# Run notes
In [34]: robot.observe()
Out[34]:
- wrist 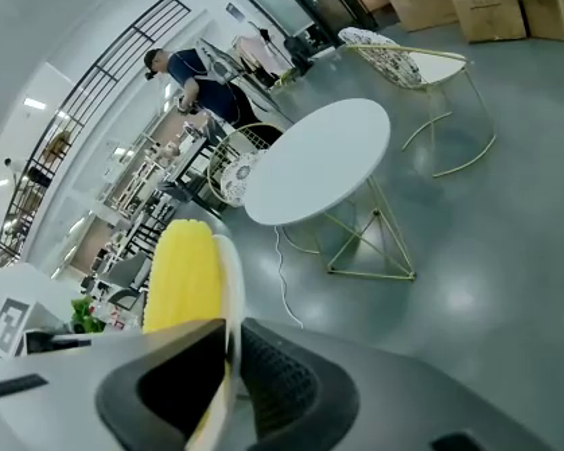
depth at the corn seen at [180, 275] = 0.11m
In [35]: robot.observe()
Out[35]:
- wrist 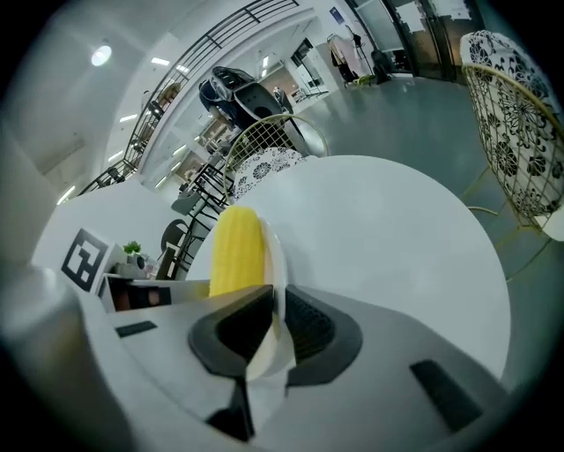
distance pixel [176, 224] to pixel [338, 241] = 2.25m
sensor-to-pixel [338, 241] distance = 0.12m
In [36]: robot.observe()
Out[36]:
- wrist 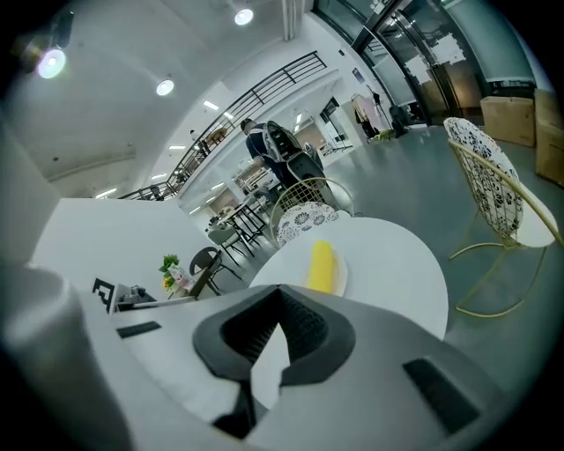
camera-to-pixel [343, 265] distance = 0.29m
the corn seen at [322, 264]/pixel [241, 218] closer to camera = the corn seen at [322, 264]
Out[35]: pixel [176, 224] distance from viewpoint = 1.69m
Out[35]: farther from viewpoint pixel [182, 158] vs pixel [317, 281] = pixel [182, 158]
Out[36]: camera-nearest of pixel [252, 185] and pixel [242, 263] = pixel [242, 263]
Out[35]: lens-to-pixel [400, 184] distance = 0.11m
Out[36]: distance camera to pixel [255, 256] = 2.35m
